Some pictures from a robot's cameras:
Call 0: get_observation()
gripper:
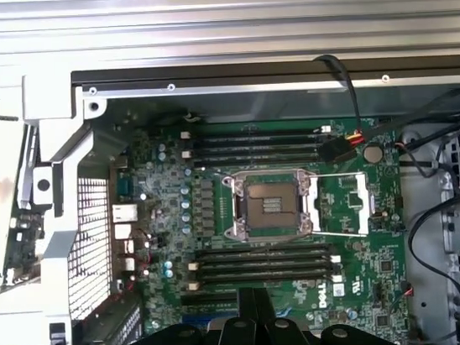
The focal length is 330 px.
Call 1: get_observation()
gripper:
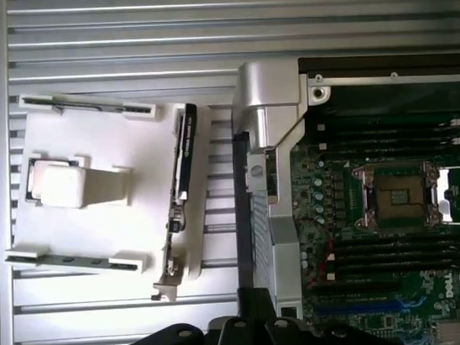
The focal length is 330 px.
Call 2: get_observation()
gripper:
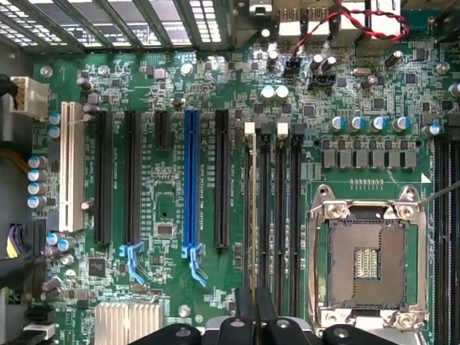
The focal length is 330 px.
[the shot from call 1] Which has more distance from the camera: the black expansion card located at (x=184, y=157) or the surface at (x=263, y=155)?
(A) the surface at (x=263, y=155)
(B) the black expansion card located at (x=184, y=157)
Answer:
B
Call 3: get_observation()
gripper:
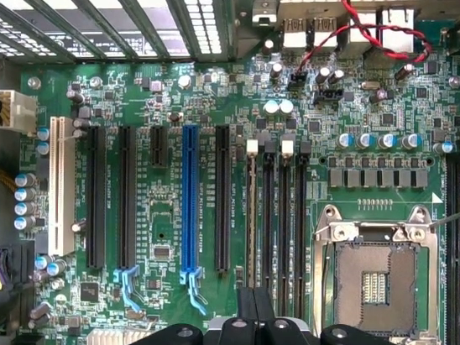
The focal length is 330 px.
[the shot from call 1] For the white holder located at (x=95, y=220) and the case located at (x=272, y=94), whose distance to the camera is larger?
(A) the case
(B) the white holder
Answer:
B
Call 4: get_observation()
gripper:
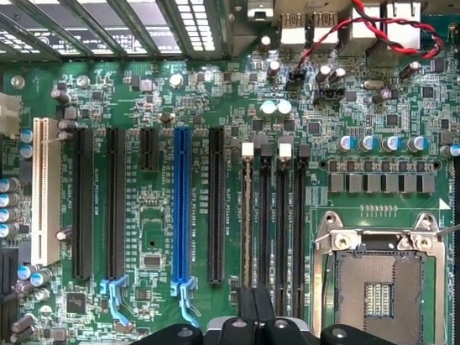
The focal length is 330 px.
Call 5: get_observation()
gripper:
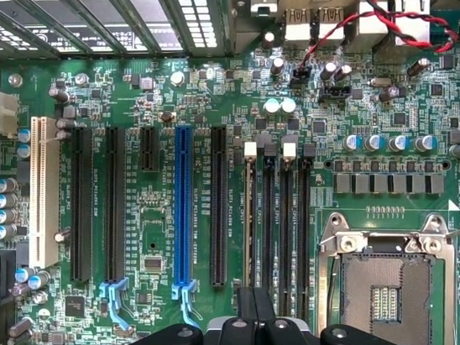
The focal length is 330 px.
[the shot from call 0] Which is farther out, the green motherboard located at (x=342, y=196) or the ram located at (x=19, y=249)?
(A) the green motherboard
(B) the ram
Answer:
A
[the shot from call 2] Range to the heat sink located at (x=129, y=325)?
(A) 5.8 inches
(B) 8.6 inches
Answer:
B
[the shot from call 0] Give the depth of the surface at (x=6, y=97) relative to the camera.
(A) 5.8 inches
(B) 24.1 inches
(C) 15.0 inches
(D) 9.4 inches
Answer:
C
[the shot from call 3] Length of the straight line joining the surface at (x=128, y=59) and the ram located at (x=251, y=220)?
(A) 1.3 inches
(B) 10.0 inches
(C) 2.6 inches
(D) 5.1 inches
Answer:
D
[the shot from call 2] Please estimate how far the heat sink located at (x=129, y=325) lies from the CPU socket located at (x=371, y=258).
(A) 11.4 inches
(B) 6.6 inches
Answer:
B
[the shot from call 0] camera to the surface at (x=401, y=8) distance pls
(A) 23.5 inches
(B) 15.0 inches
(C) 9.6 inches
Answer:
B
